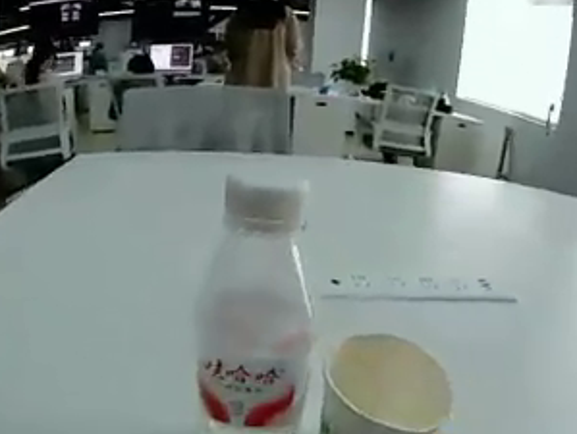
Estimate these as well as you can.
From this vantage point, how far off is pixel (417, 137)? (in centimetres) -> Depth: 324.2 cm.
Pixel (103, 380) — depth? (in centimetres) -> Its depth is about 26.4 cm.
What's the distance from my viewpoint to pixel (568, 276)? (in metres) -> That's 0.514 m.
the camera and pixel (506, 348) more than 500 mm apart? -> No.
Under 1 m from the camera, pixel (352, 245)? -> Yes.
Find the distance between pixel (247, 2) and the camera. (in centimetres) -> Its depth is about 241.0 cm.
